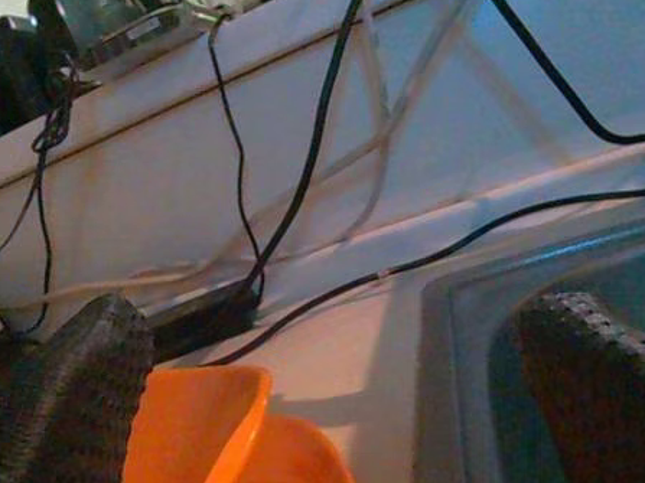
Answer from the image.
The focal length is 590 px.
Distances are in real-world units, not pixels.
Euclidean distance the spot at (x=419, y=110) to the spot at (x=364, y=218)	99mm
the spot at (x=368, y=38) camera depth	439mm
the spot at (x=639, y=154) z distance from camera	439mm
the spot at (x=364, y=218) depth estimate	498mm
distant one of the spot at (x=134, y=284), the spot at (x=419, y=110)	the spot at (x=134, y=284)
